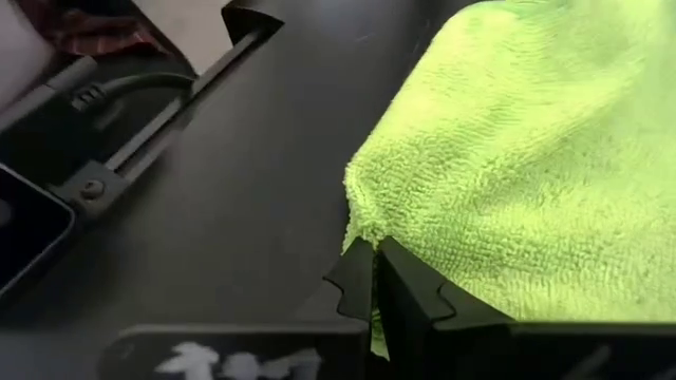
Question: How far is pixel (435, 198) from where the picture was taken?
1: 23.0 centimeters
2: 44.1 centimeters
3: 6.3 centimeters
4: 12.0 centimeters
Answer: 4

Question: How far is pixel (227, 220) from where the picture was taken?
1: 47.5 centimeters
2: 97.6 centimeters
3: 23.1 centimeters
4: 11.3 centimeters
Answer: 4

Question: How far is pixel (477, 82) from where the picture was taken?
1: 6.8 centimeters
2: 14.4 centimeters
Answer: 2

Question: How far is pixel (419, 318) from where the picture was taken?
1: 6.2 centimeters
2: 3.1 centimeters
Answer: 1

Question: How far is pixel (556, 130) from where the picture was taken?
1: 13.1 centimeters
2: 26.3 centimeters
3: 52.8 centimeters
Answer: 1

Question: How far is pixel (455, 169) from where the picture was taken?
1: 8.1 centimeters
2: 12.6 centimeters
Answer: 2

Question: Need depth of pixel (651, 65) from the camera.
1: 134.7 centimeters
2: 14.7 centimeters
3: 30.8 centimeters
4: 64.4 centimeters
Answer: 2

